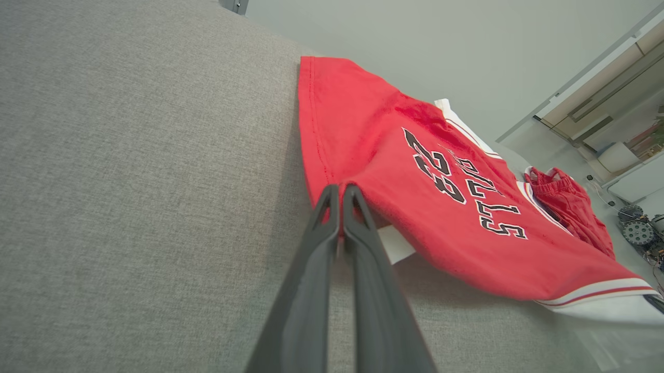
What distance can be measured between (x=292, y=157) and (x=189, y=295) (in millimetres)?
121

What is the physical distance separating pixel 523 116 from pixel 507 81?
16.9cm

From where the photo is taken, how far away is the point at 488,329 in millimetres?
222

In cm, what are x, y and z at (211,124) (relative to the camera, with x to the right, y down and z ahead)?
(-9.3, -4.2, 19.3)

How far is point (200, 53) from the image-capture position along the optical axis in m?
0.239

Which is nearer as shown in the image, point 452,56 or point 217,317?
point 217,317

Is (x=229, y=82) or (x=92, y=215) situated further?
(x=229, y=82)

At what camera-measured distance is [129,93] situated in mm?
178

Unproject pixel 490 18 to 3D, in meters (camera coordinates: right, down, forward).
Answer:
(0.398, -0.403, 0.618)

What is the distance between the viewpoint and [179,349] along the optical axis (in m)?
0.125

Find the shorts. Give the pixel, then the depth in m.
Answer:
[568,207], 0.408 m

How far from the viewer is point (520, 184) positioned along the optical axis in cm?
42.0

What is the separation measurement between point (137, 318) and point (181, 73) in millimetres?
186

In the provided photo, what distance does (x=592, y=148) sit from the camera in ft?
10.382

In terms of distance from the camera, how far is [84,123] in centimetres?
15.2

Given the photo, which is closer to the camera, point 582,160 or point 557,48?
point 557,48

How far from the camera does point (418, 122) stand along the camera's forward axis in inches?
12.73

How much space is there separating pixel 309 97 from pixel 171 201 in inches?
6.08
